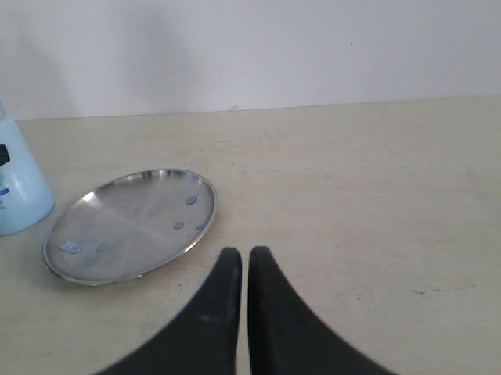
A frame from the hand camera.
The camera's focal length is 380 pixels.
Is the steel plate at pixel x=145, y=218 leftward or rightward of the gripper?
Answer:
Left
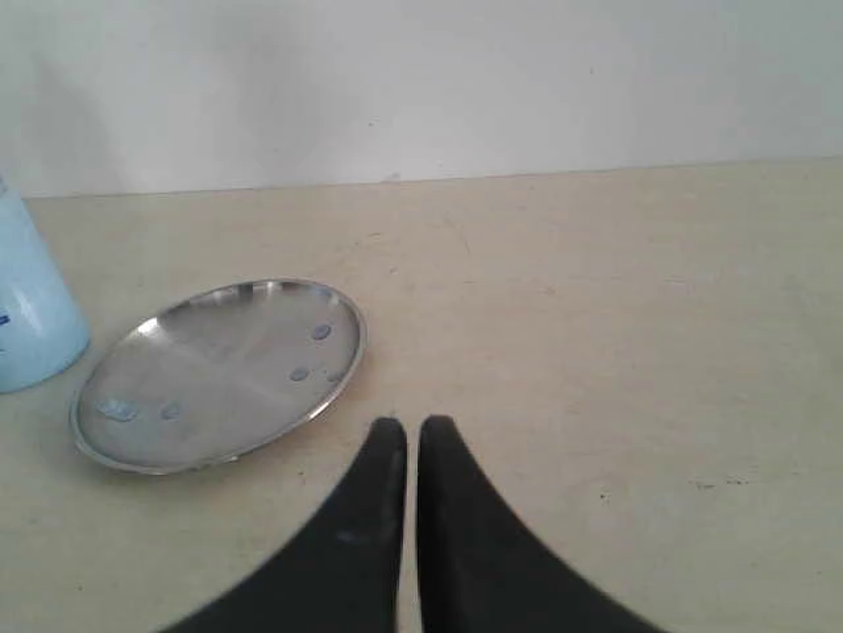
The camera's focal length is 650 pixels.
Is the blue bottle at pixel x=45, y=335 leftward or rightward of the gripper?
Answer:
Left
